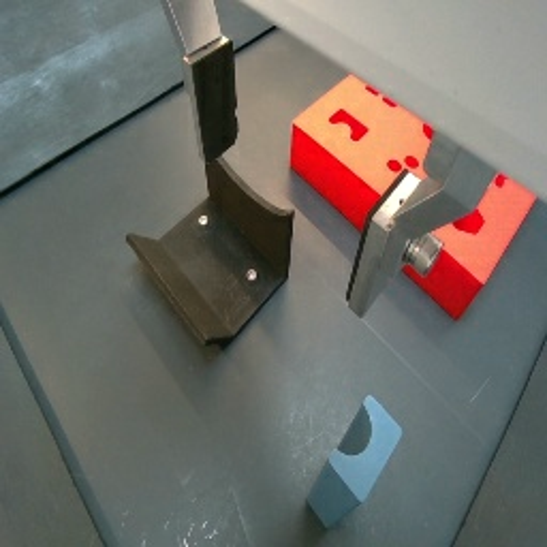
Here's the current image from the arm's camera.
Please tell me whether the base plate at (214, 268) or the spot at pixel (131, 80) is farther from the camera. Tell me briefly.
Probably the spot at pixel (131, 80).
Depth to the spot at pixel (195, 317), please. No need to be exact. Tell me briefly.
It's roughly 0.28 m from the lens.
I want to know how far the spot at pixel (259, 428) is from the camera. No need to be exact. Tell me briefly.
Its depth is about 0.28 m.
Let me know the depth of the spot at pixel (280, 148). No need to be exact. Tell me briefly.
Roughly 0.43 m.
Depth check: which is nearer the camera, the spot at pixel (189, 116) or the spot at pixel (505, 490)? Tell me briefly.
The spot at pixel (505, 490), by the look of it.
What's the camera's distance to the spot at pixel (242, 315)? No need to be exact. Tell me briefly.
I'd estimate 0.32 m.
